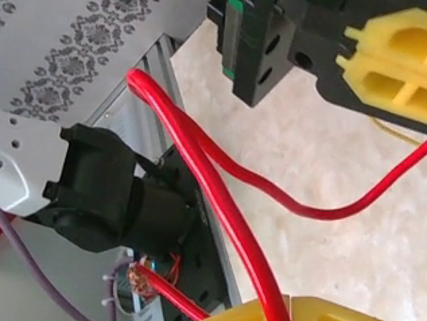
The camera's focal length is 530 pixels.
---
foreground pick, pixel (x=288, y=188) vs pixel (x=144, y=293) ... Pixel (x=288, y=188).
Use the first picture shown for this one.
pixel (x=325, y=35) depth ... 118 mm.
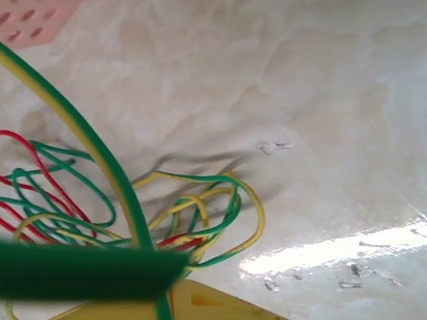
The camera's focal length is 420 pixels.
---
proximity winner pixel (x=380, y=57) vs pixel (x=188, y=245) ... Pixel (x=380, y=57).
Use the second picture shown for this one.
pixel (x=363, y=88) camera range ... 179 mm.
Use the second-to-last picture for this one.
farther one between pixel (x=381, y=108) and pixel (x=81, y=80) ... Pixel (x=81, y=80).
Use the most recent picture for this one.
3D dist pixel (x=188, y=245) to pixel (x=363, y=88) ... 123 mm.
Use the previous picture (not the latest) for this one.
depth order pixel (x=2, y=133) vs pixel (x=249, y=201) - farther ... Pixel (x=249, y=201).
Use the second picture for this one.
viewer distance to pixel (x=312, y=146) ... 195 mm.
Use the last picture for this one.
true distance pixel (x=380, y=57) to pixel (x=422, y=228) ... 76 mm.
